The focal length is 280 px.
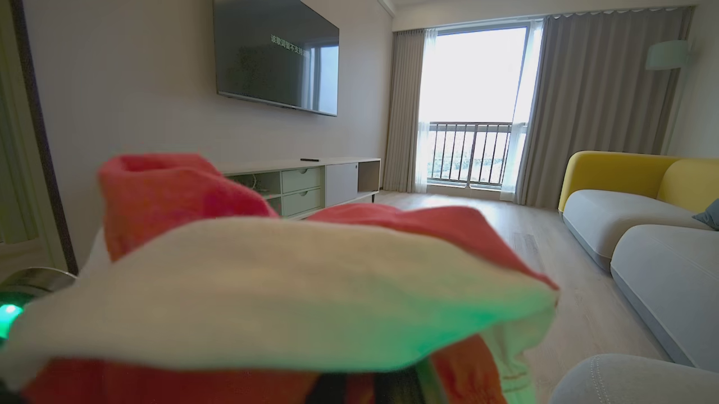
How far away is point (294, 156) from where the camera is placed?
2136 mm

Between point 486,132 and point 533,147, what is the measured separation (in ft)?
1.71

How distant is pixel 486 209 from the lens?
2.86 m

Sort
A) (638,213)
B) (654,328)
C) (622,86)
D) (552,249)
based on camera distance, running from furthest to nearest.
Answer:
(622,86) > (552,249) > (638,213) > (654,328)

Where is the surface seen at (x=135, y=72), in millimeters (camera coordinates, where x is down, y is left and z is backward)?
(-571, 981, -1187)

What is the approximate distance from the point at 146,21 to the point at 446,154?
10.143ft

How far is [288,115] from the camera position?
6.656 feet

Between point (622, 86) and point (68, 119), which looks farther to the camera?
point (622, 86)

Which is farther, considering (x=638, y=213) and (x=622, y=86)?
(x=622, y=86)

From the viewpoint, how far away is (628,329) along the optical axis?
3.267ft

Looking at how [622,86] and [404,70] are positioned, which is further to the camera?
[404,70]

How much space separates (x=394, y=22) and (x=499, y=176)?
2228 millimetres

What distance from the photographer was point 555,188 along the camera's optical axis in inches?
115.30

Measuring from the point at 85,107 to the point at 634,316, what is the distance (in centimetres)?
234.6

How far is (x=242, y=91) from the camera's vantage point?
62.61 inches

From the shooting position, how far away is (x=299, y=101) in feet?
6.60

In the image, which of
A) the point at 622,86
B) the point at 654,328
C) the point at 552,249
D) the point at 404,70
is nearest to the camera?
the point at 654,328

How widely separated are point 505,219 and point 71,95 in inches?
113.62

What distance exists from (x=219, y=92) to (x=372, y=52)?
1977 mm

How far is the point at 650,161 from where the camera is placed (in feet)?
6.39

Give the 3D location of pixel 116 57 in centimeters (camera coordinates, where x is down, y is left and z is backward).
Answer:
(-60.4, 101.3, -111.8)

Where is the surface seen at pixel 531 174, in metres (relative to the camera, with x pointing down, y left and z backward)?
(-0.292, -1.883, -3.009)

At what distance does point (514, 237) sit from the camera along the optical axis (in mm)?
2004
